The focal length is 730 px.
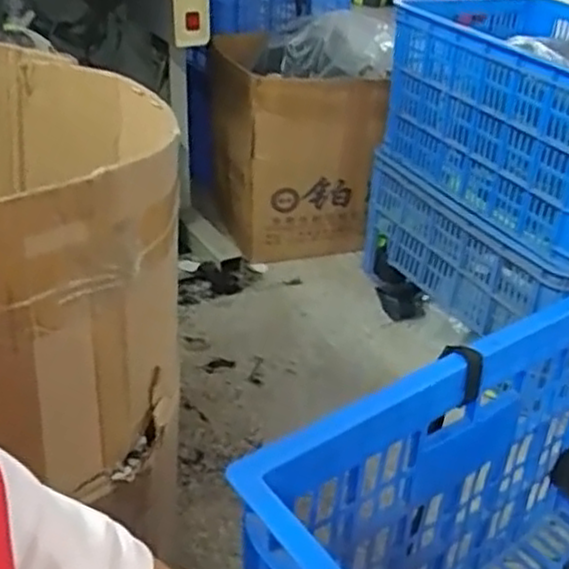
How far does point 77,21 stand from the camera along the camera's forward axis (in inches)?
60.32

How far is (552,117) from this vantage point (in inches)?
43.59

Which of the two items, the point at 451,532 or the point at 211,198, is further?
the point at 211,198

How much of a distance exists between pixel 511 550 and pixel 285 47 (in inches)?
43.32

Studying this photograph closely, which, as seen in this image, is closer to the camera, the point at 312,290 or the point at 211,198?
the point at 312,290

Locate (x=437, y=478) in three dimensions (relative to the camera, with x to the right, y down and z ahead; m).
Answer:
(0.171, 0.215, 0.801)

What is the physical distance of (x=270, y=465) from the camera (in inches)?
24.03

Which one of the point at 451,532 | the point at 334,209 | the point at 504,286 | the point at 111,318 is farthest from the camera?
the point at 334,209

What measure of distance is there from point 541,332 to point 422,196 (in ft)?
2.16

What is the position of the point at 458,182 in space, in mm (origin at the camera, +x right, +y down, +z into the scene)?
(324, -189, 1335)

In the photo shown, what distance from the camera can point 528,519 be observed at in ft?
3.36

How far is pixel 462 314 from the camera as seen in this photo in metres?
1.36

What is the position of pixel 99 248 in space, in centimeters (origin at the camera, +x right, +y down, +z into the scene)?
(-13.5, -2.7, 56.0)

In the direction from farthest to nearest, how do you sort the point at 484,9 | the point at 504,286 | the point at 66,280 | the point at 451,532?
the point at 484,9 → the point at 504,286 → the point at 451,532 → the point at 66,280

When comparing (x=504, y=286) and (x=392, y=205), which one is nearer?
(x=504, y=286)

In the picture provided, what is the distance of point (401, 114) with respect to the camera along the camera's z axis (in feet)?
4.68

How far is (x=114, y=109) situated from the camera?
86.7cm

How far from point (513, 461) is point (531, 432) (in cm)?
4.4

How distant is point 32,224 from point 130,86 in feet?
1.17

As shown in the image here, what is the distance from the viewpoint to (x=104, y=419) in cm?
63.3

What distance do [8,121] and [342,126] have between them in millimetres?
740

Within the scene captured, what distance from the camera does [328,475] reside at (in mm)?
663

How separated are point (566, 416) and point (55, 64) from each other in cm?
78.8
